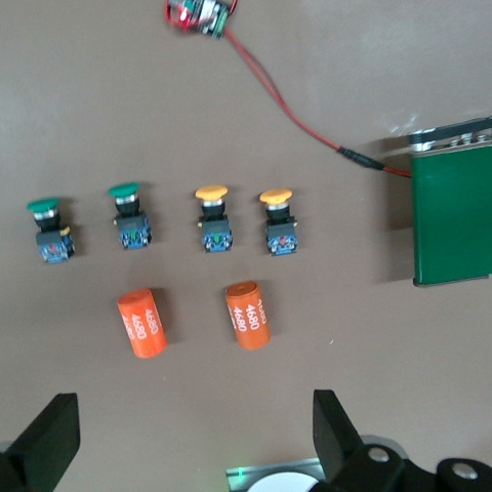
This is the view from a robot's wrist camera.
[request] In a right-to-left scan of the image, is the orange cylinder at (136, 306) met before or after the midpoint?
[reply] After
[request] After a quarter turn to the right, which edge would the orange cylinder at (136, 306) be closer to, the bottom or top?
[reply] Top
